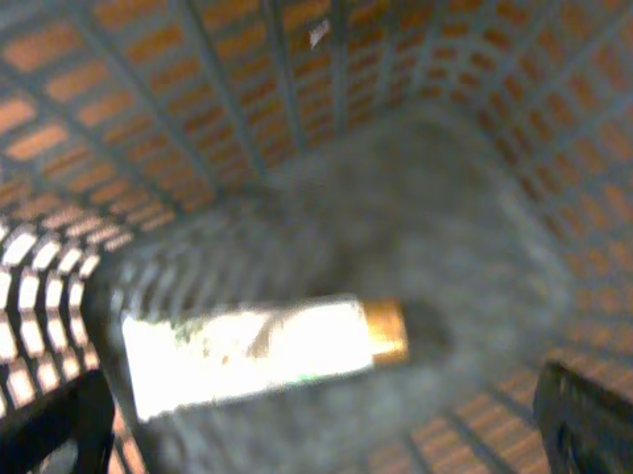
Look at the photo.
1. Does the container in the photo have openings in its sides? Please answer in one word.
Yes
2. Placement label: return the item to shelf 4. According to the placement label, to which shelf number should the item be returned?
The item should be returned to shelf 4.
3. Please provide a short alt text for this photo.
A blurry view down into a lattice-sided basket with a white tube-like item with an orange end lying on its bottom.
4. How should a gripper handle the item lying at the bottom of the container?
The gripper should close gently around the middle of the item and lift it straight up, keeping clear of the container's sides.
5. Let me know the depth of the basket at column 471, row 145.
362 millimetres.
6. Between the basket at column 471, row 145 and pixel column 209, row 441, how far is it?
321 millimetres.
7. Between pixel column 267, row 290 and pixel column 34, row 378, how far is it?
162 millimetres.
